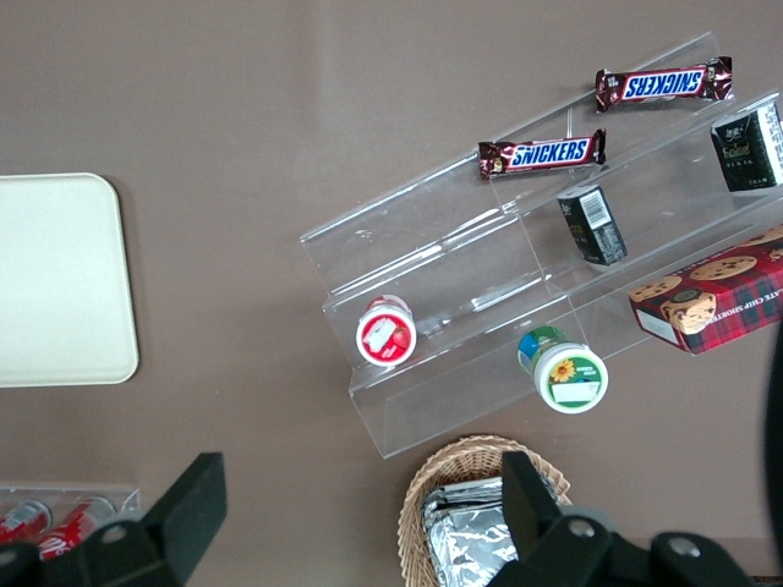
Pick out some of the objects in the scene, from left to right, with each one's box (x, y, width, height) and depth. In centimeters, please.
- clear plastic organizer: [302, 93, 476, 363], 56.7 cm
- white jar red label: [356, 295, 60, 72], 40.0 cm
- wicker basket: [398, 435, 172, 152], 59.4 cm
- silver foil package: [422, 476, 141, 111], 52.0 cm
- Snickers candy bar: [478, 128, 128, 51], 50.2 cm
- white jar green label: [518, 327, 90, 86], 35.6 cm
- small black box: [558, 185, 70, 80], 44.4 cm

